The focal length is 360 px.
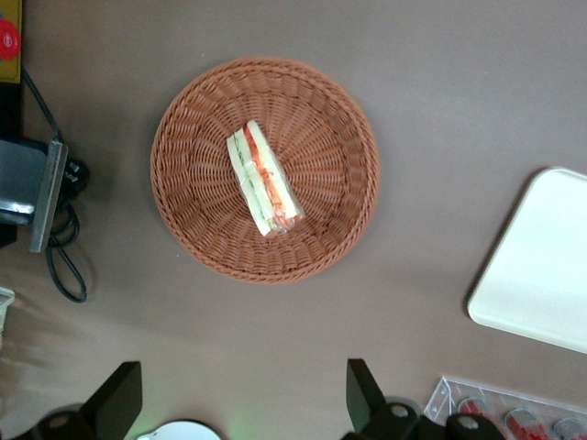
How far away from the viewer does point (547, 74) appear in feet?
1.543

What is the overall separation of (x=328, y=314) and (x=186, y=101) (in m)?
0.381

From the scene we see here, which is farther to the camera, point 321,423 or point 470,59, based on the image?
point 321,423

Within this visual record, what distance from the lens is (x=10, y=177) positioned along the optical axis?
444 millimetres

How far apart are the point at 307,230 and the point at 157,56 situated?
0.308m

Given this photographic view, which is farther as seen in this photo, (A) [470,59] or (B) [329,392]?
(B) [329,392]

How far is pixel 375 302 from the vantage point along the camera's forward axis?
1.883ft

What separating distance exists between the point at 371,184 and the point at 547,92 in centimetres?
27.4

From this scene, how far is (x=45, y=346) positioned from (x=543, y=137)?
0.839 m

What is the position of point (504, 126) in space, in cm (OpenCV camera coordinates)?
(29.0, -13.6, 49.1)

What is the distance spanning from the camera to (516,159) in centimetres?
50.5

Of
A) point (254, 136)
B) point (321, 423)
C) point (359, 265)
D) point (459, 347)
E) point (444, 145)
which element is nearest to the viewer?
point (254, 136)

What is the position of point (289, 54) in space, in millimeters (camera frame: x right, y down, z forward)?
(-9, -221, 460)

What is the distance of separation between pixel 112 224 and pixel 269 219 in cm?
27.3

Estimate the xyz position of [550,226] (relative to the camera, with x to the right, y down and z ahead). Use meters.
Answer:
(0.385, 0.003, 0.533)

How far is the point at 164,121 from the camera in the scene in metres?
0.433

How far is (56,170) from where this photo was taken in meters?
0.431

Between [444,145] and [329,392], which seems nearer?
[444,145]

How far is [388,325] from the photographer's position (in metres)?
0.587

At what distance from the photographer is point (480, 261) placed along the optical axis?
0.553 meters

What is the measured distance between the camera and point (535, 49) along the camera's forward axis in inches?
18.14

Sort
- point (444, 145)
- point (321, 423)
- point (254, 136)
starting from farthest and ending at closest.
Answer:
point (321, 423) > point (444, 145) > point (254, 136)

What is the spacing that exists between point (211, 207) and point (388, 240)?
269mm
